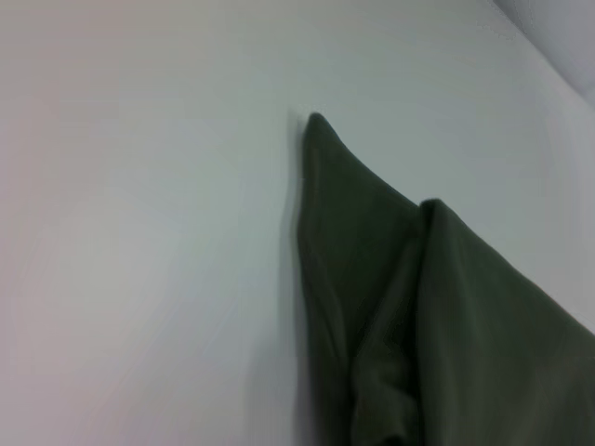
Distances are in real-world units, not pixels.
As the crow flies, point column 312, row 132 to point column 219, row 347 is 0.157 m.
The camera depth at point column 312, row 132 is 0.321 m.
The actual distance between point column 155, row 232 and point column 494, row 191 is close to 0.338 m.
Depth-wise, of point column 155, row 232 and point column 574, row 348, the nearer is point column 155, row 232.
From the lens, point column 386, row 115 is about 0.401 m away.
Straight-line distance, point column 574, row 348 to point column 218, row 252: 0.306 m.
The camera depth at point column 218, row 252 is 0.227 m.
